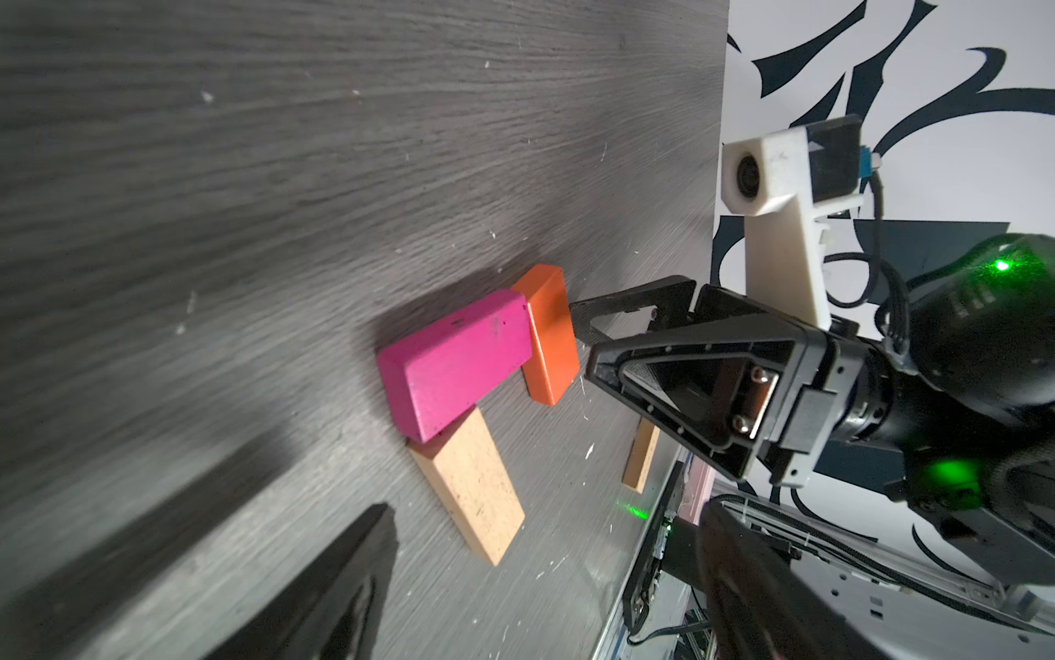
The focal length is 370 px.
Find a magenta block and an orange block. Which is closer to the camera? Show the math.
Magenta block: pixel (441, 367), depth ≈ 11.9 cm
Orange block: pixel (551, 369), depth ≈ 17.3 cm
Compare the depths: 11.9 < 17.3
Answer: magenta block
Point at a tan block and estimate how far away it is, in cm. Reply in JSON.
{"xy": [459, 461], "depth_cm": 13.5}
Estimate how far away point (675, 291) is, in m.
0.207
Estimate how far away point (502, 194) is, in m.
0.151
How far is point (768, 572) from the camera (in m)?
0.069
